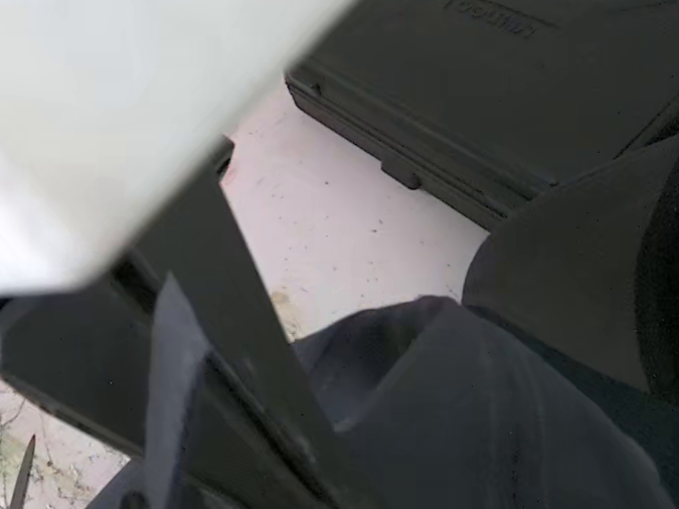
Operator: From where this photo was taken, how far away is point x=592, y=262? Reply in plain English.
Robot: 0.365m or so.
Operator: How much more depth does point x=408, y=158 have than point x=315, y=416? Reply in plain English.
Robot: By about 0.328m.
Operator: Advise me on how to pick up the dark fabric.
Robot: Pinch a raised fold and lift gently.
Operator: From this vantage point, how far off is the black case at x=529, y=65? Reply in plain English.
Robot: Looks like 0.430m.
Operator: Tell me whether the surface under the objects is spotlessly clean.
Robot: No, it is marked with specks and stains.
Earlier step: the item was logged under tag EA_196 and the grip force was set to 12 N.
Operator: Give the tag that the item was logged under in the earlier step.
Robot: EA_196
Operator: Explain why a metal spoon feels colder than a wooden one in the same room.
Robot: Metal conducts heat away from your hand faster than wood does.
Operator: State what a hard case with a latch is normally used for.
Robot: It is used to store, carry and protect tools or equipment.
